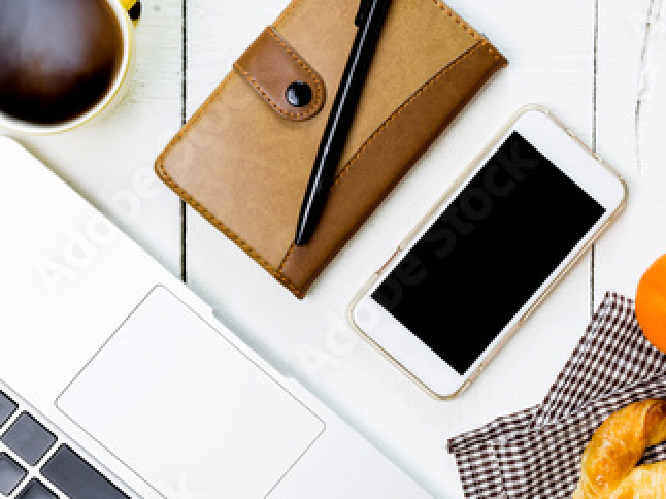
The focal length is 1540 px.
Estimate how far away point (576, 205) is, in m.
0.75
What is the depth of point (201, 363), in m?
0.74
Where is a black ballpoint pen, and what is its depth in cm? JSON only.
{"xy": [349, 85], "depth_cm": 72.9}
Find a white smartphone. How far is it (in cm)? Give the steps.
Location: (487, 252)
Endpoints: (394, 361), (584, 145)
Size in the image = sqrt((584 - 394)^2 + (361 - 145)^2) = 288 px
True size: about 13.9 cm
Depth = focal length * true size / size in the image = 1540 * 13.9 / 288 = 74.3 cm
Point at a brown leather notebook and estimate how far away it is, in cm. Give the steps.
Location: (285, 130)
Endpoints: (215, 225), (442, 3)
Size in the image = sqrt((442 - 215)^2 + (225 - 3)^2) = 318 px
True size: about 15.1 cm
Depth = focal length * true size / size in the image = 1540 * 15.1 / 318 = 73.1 cm
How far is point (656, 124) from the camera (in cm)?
75.8
